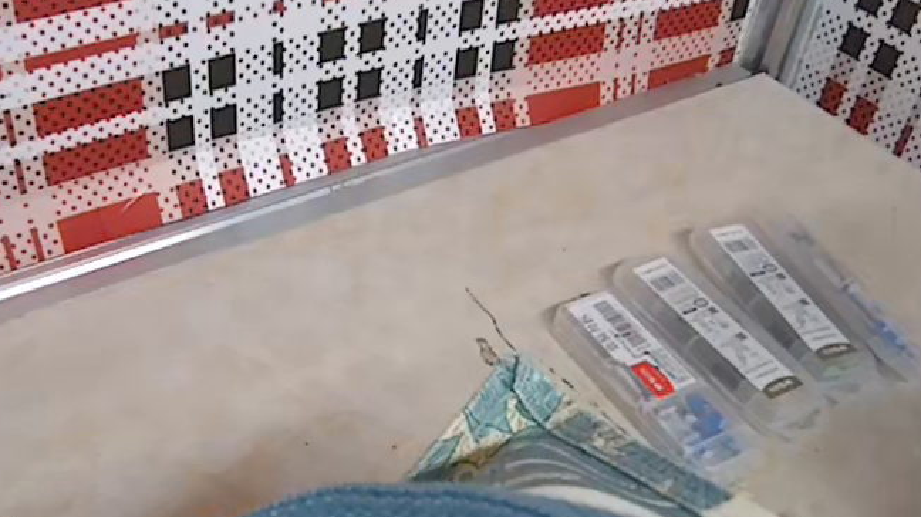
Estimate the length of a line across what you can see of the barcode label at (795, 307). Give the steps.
True size ≈ 10.6 cm
Edge pixels: (721, 227), (839, 354)
Size in pixels = √((839 - 721)² + (354 - 227)²) = 173 px
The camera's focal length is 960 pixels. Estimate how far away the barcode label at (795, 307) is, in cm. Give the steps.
Distance = focal length · true size / size in pixels = 960 · 10.6 / 173 = 58.8 cm
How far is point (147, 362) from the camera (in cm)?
53.1
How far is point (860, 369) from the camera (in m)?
0.54
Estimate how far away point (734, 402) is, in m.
0.52
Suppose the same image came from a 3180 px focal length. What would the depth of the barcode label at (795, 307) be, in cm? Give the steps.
Distance = focal length · true size / size in pixels = 3180 · 10.6 / 173 = 194.8 cm
